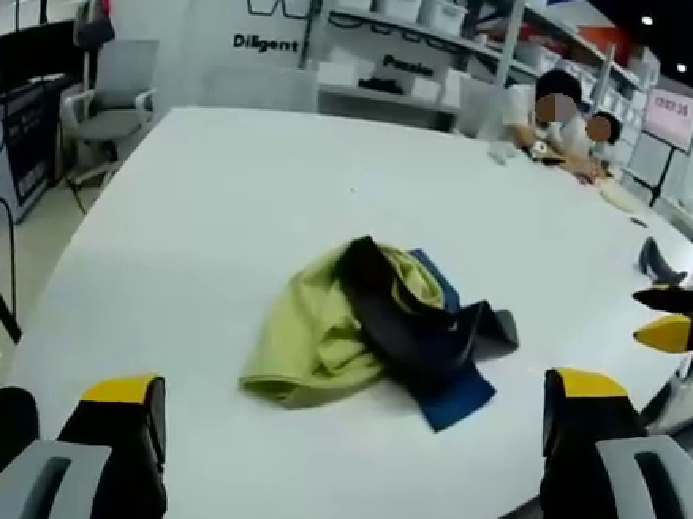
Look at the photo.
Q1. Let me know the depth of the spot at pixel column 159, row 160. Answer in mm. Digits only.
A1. 608

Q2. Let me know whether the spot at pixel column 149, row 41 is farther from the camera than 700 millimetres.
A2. Yes.

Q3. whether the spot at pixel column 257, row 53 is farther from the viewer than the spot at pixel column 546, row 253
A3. Yes.

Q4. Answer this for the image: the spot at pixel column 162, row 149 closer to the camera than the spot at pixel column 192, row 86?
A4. Yes.

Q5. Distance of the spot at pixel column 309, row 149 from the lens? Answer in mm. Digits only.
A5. 792

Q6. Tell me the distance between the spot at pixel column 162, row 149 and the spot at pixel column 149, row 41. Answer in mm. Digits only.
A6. 1638

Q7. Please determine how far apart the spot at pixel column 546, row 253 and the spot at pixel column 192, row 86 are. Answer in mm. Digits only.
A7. 2642

